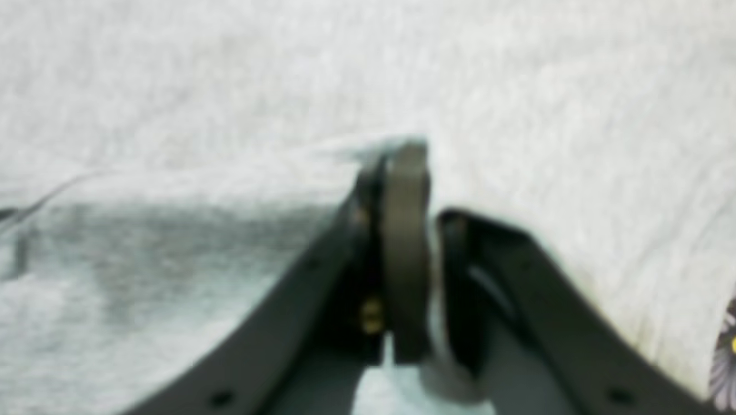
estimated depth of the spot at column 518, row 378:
74 mm.
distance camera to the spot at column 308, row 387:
69 mm.
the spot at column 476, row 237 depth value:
91 mm.
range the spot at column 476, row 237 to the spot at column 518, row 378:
27 mm.
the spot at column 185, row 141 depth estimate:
195 mm.
